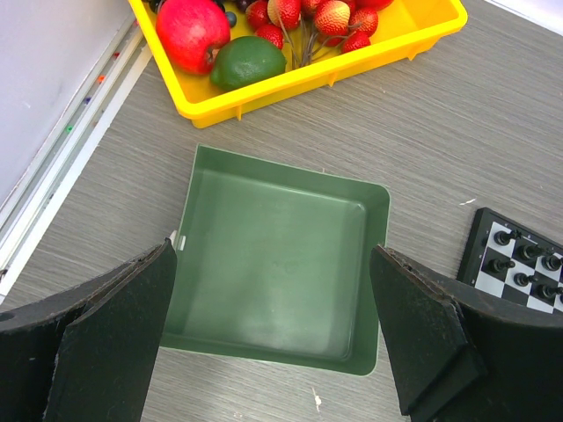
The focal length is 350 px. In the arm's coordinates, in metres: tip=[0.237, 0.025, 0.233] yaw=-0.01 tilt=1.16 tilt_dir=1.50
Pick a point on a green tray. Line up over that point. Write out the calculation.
Green tray: pixel (276, 239)
Spot straight below the gripper: (246, 288)
Gap right in the image: about 0.030 m
Gap up in the image: about 0.052 m
Image right, in the arm's axes = (cos(yaw), sin(yaw)) = (cos(-0.01), sin(-0.01)) = (1.000, -0.010)
Image up, in the arm's axes = (-sin(yaw), cos(yaw)) = (0.010, 1.000)
Move = gap right * image right + gap up * image up = 0.030 * (1.000, -0.010) + 0.052 * (0.010, 1.000) = (0.031, 0.052) m
Target = tip + move = (0.237, 0.025) + (0.031, 0.052) = (0.268, 0.077) m
Distance to move = sqrt(0.031^2 + 0.052^2) = 0.061 m
Lined up before the move (within 0.02 m)? 0.061 >= 0.02, so no
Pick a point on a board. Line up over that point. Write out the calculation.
Board: pixel (476, 272)
Spot straight below the gripper: (246, 288)
Gap right in the image: about 0.255 m
Gap up in the image: about 0.018 m
Image right, in the arm's axes = (cos(yaw), sin(yaw)) = (cos(-0.01), sin(-0.01)) = (1.000, -0.010)
Image up, in the arm's axes = (-sin(yaw), cos(yaw)) = (0.010, 1.000)
Move = gap right * image right + gap up * image up = 0.255 * (1.000, -0.010) + 0.018 * (0.010, 1.000) = (0.255, 0.015) m
Target = tip + move = (0.237, 0.025) + (0.255, 0.015) = (0.492, 0.040) m
Distance to move = sqrt(0.255^2 + 0.015^2) = 0.255 m
Lined up before the move (within 0.02 m)? 0.255 >= 0.02, so no
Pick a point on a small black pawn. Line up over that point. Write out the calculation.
Small black pawn: pixel (497, 265)
Spot straight below the gripper: (246, 288)
Gap right in the image: about 0.278 m
Gap up in the image: about 0.026 m
Image right, in the arm's axes = (cos(yaw), sin(yaw)) = (cos(-0.01), sin(-0.01)) = (1.000, -0.010)
Image up, in the arm's axes = (-sin(yaw), cos(yaw)) = (0.010, 1.000)
Move = gap right * image right + gap up * image up = 0.278 * (1.000, -0.010) + 0.026 * (0.010, 1.000) = (0.278, 0.023) m
Target = tip + move = (0.237, 0.025) + (0.278, 0.023) = (0.515, 0.048) m
Distance to move = sqrt(0.278^2 + 0.023^2) = 0.279 m
Lined up before the move (within 0.02 m)? 0.279 >= 0.02, so no
